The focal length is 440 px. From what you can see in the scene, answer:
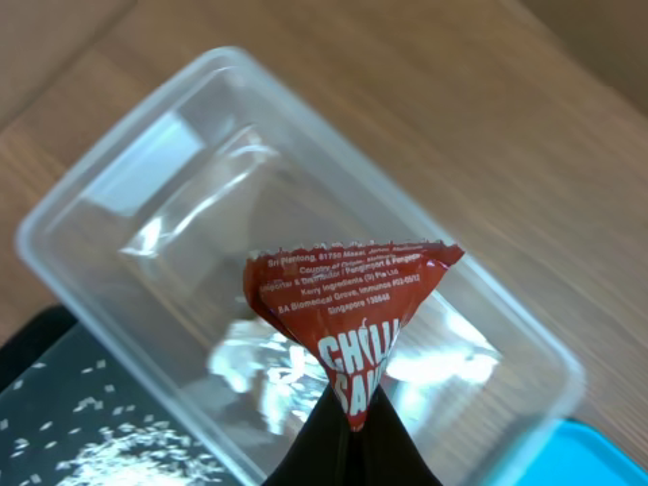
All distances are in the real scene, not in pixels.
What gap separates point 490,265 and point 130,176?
284 millimetres

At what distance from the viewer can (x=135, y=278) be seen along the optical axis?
364 mm

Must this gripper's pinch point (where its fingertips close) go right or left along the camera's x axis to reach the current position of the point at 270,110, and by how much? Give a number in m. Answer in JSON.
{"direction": "left", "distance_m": 0.044}

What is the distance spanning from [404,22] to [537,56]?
125mm

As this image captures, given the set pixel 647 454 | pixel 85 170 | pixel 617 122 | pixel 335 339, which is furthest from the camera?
pixel 617 122

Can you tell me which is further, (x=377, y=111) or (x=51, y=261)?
(x=377, y=111)

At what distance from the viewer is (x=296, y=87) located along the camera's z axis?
1.267ft

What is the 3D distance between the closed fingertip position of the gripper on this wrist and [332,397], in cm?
1.7

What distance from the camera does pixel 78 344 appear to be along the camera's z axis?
36.0cm

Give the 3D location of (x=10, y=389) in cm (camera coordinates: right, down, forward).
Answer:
(-24.3, 11.4, 35.6)

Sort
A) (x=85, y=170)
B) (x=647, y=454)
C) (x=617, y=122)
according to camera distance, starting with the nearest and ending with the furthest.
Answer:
(x=85, y=170) → (x=647, y=454) → (x=617, y=122)

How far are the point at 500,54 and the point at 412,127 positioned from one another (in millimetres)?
107

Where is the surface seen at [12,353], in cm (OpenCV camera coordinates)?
(-24.4, 8.7, 36.0)

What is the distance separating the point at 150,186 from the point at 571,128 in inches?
14.00

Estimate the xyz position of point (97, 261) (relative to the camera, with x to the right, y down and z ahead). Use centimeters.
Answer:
(-17.4, 1.4, 35.1)

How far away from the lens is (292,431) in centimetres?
34.4

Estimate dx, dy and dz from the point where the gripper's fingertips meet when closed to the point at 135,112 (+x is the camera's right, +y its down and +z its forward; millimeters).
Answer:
(-120, -113, 179)

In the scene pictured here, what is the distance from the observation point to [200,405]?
0.349 metres

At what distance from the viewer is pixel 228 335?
355 mm

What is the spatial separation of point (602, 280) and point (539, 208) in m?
0.080

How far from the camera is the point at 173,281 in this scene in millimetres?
365

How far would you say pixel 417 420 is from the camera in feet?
1.128

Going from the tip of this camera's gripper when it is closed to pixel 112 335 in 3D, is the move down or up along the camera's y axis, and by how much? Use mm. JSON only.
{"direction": "down", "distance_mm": 22}

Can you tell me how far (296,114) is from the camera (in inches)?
11.64

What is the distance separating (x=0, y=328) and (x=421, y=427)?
13.57 inches

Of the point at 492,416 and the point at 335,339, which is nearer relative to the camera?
the point at 335,339
